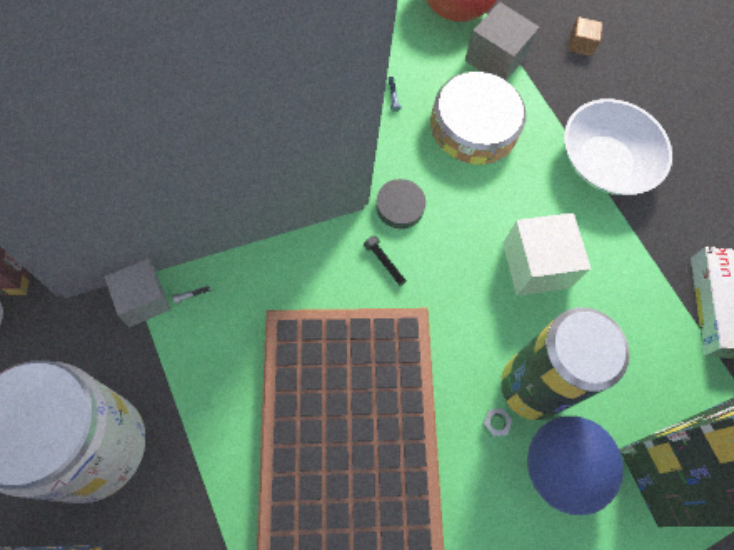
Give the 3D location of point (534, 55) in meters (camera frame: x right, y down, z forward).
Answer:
(0.171, -0.223, 0.672)

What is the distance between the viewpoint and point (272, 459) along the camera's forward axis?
20.40 inches

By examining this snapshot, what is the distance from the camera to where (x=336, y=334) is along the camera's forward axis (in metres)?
0.548

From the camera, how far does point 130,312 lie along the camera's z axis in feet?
1.744

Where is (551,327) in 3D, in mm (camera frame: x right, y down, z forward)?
(118, 32, 440)

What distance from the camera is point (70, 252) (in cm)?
49.3

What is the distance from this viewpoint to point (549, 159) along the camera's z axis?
2.070 feet

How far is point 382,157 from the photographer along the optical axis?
621 millimetres

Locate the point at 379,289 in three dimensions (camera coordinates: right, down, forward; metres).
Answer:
(0.011, 0.010, 0.580)

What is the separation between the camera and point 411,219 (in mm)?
589

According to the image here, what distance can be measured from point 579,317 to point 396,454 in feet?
0.570

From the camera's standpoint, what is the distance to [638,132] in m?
0.629

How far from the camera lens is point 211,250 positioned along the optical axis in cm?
57.3
